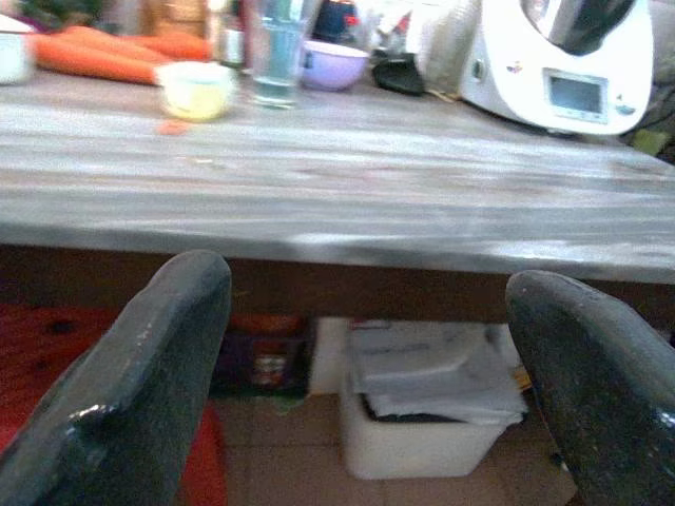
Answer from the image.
depth to pixel (383, 174) (millimeters): 396
distance from camera to pixel (145, 178) (millimeters): 309
measured distance pixel (145, 178) to pixel (263, 376) (millimeters): 803
far object pixel (263, 376) vs pixel (594, 38): pixel (263, 376)
camera depth of pixel (181, 396) (millimeters): 72
pixel (497, 423) distance from pixel (181, 396) (millimeters): 849
